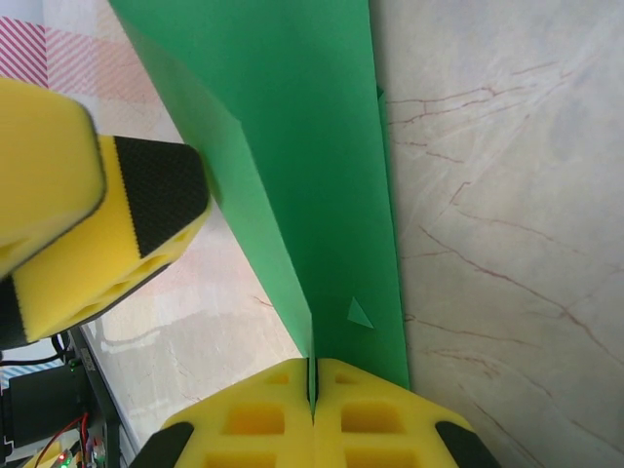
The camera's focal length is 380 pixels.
the point at (161, 136) distance from viewpoint:
18.6 cm
dist the plain green paper near (323, 165) to the point at (257, 412):
5.2 cm
depth of the plain green paper near (323, 165):
8.6 cm
the point at (200, 164) distance from the point at (491, 389):
7.5 cm
